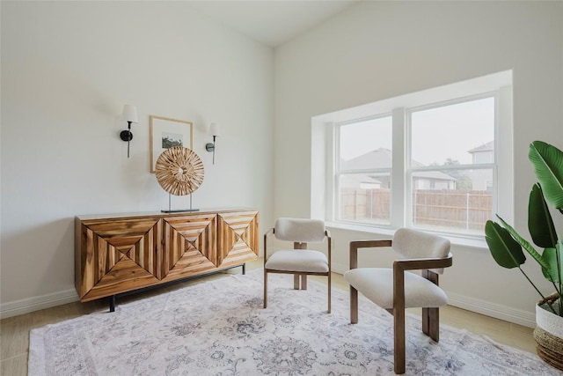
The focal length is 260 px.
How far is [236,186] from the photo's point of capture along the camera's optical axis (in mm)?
3770

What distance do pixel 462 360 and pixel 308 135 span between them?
2.93 metres

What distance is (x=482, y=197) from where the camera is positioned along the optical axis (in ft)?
8.65

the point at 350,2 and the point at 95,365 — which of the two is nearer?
the point at 95,365

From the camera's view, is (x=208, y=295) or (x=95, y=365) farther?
(x=208, y=295)

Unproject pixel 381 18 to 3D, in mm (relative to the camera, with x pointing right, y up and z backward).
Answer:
(1146, 1948, -2984)

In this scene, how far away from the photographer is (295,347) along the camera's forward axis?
5.84 ft

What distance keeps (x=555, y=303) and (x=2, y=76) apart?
452 centimetres

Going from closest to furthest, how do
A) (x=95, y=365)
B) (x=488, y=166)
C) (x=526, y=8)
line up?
1. (x=95, y=365)
2. (x=526, y=8)
3. (x=488, y=166)

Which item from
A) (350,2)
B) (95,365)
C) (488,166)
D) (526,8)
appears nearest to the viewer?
(95,365)

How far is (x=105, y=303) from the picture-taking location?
2465 mm

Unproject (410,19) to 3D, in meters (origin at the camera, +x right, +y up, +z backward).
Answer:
(1.36, 1.78, -2.75)

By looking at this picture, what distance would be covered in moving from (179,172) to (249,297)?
152 cm

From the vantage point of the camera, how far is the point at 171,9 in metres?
3.12

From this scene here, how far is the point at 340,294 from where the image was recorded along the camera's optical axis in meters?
2.69

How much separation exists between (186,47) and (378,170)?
290 centimetres

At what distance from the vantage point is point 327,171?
3982 millimetres

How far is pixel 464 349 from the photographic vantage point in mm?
1775

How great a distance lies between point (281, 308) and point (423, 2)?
333cm

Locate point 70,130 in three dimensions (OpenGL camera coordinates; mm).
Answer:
(-2003, 544, -2473)

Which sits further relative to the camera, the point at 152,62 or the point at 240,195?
the point at 240,195

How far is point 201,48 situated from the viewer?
135 inches

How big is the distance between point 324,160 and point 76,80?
121 inches
